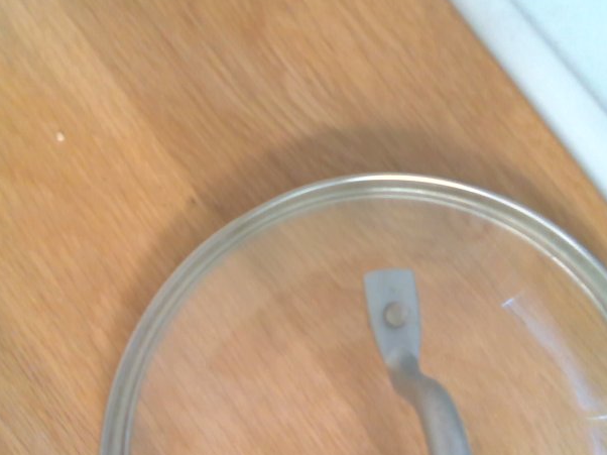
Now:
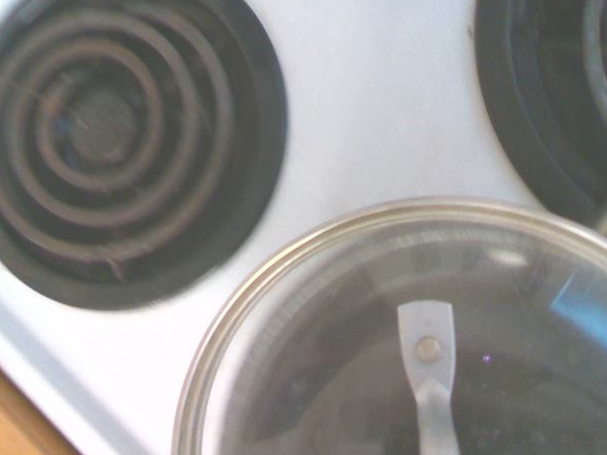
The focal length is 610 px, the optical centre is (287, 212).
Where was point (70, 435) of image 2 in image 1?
[504, 54]
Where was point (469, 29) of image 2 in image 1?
out of view
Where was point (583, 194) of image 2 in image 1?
out of view
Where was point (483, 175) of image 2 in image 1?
out of view
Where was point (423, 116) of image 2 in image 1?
out of view
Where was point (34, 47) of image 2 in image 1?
out of view
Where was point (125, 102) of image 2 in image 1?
out of view
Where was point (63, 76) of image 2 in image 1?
out of view
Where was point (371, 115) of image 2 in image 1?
out of view
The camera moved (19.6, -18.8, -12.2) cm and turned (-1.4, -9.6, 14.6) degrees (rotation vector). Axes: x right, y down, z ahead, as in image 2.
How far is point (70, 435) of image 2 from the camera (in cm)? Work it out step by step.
Match in image 1: (504, 54)
Lens distortion: small
With the camera's turn undone = (504, 54) rotated by (1.4, 9.6, -14.6) degrees = (574, -41)
Shift in x = 574 - 70 = 504 px
Pixels from centre = 574 - 287 = 287 px
Depth = (focal length * move right - pixels from centre * move ahead) / shift = (610 * 19.6 - 287 * (-12.2)) / 504 = (11956 - (-3501.4)) / 504 = 15457.4 / 504 = 30.7 cm
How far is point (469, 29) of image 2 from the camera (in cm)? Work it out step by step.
Match in image 1: out of view, so can't triangulate
Depth by eye ~ 29.2 cm
